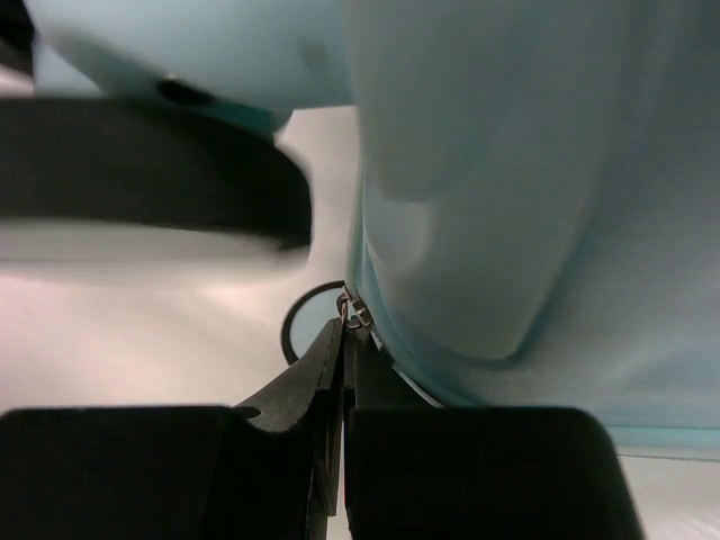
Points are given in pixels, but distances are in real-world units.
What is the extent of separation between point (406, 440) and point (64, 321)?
0.327 meters

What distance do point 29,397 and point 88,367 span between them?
38 millimetres

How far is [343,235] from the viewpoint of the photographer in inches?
11.18

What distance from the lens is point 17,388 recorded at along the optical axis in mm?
272

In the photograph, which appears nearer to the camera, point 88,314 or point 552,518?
point 552,518

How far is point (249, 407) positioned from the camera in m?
0.078

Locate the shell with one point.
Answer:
(506, 169)

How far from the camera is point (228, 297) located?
277mm

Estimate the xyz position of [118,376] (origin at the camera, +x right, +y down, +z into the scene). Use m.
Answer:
(-0.146, 0.062, 0.264)

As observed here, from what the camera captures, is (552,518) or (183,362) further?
(183,362)

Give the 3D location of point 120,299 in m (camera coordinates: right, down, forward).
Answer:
(-0.159, 0.017, 0.291)

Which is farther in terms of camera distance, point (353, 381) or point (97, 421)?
point (353, 381)

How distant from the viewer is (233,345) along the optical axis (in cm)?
26.1

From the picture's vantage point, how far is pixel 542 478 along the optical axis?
30 millimetres

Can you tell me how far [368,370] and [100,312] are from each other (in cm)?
25.7

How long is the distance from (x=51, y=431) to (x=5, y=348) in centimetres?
33.3

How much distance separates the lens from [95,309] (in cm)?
29.0

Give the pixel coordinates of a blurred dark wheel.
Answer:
[158, 158]

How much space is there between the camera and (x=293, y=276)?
276 mm
